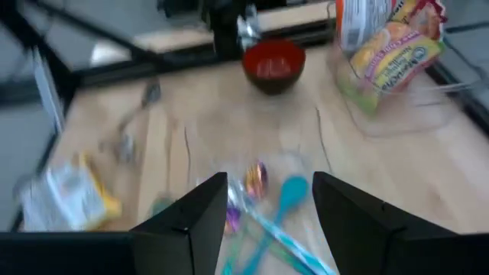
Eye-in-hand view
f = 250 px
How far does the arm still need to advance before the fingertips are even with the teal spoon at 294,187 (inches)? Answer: 7.9 in in the pointing direction.
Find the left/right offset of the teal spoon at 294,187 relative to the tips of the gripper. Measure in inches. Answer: From here, 2.2 in right.
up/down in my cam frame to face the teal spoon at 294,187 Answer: Go down to aim at the teal spoon at 294,187.
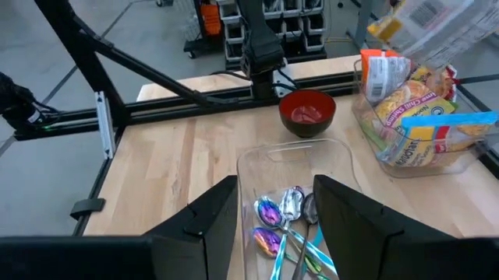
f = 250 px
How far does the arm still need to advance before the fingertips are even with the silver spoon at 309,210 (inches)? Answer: 9.5 in in the pointing direction.
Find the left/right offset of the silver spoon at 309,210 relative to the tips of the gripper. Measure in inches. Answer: From here, 3.2 in right.
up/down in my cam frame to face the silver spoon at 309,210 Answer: Go down to aim at the silver spoon at 309,210.
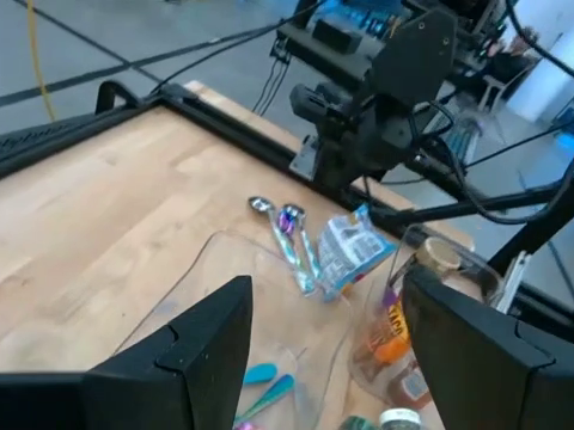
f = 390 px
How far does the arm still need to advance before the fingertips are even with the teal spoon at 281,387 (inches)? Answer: 9.2 in in the pointing direction.
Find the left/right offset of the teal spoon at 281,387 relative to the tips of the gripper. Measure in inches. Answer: From here, 0.7 in left.
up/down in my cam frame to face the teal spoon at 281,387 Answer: Go down to aim at the teal spoon at 281,387.
